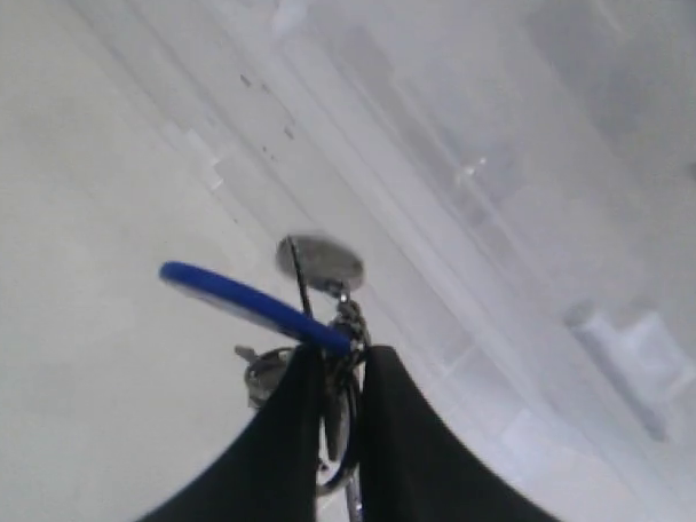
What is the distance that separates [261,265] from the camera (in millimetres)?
247

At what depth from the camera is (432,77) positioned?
272 mm

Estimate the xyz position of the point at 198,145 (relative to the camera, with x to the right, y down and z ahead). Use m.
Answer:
(-0.064, -0.049, 0.240)

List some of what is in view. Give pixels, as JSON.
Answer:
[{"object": "keys", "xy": [306, 318]}]

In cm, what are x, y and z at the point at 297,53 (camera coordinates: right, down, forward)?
(-2.3, -9.5, 25.6)

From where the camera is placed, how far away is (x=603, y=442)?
0.29m

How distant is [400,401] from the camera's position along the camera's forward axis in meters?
0.09

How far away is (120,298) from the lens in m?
0.23

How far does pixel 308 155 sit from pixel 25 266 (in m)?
0.12

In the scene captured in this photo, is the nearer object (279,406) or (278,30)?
(279,406)

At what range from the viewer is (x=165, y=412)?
9.20 inches

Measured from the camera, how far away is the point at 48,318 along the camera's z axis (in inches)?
8.73

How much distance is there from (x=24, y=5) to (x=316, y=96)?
0.399 feet

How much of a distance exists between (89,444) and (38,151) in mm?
116

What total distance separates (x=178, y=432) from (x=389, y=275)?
4.44 inches

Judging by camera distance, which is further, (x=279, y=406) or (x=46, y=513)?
(x=46, y=513)

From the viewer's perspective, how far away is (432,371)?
26.9 centimetres

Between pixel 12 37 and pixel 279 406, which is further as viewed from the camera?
pixel 12 37
